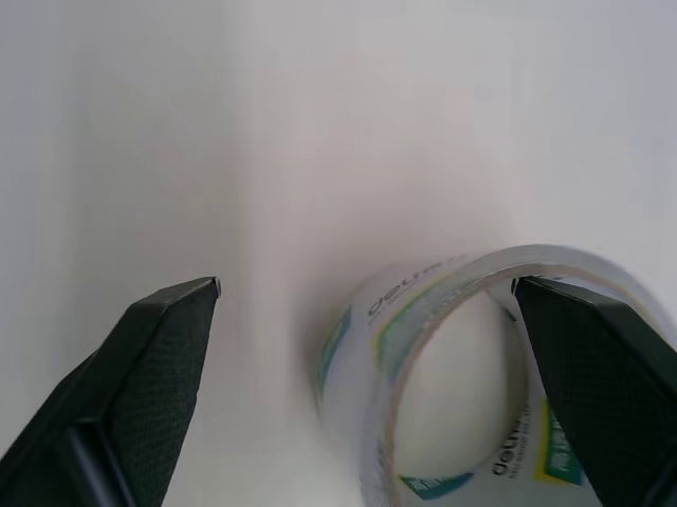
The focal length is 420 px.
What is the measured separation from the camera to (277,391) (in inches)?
5.05

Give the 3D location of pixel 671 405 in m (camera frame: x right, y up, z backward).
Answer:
(0.047, -0.021, -0.057)

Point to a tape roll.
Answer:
[464, 359]

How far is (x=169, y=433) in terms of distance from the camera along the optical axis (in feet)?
0.233

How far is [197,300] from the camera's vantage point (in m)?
0.086

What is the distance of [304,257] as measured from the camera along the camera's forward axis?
0.462ft

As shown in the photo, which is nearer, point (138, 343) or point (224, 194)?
point (138, 343)

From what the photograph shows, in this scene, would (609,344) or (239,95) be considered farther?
(239,95)

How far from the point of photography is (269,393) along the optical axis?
0.127 meters

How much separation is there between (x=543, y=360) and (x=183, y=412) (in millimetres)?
73

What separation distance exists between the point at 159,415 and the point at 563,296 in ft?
0.251

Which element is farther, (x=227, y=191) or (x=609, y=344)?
(x=227, y=191)

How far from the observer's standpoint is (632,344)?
0.064 m

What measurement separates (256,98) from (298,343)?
85mm

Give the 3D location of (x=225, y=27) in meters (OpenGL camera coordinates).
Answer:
(-0.037, 0.078, -0.143)

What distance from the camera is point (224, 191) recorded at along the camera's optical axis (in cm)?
13.7

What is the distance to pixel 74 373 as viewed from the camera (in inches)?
2.39

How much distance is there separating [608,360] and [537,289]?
0.081ft
